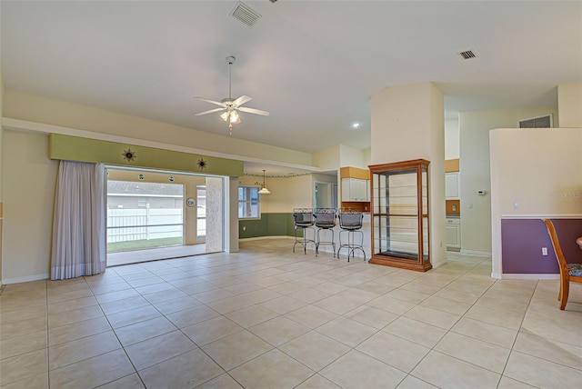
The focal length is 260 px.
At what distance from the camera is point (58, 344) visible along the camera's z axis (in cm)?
240

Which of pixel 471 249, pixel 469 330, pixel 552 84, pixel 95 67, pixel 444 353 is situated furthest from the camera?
pixel 471 249

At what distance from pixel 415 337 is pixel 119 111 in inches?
246

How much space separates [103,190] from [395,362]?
5.69 m

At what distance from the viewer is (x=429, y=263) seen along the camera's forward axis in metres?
5.09

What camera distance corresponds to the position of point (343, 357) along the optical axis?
2.14 m

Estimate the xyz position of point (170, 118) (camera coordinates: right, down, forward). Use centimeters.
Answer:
(-270, -170, 586)

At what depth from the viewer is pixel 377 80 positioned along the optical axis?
523cm

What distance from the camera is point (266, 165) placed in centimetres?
815

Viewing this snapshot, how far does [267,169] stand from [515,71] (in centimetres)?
654

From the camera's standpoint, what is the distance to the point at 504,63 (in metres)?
4.26

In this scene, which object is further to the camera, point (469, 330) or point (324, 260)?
point (324, 260)

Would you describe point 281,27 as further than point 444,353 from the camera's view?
Yes

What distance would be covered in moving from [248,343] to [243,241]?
7138 mm

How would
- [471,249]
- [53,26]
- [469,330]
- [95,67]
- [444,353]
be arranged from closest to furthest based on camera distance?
[444,353], [469,330], [53,26], [95,67], [471,249]

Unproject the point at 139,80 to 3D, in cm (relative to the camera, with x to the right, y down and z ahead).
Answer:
(-260, -196, 449)

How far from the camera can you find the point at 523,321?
9.15 feet

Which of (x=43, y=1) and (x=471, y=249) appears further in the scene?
(x=471, y=249)

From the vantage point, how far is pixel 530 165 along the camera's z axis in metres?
4.43

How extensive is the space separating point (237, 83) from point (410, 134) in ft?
11.8

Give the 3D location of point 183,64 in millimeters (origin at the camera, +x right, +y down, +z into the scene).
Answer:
(-1737, -2103, 4215)

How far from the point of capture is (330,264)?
5480mm

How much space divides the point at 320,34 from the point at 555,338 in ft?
14.5
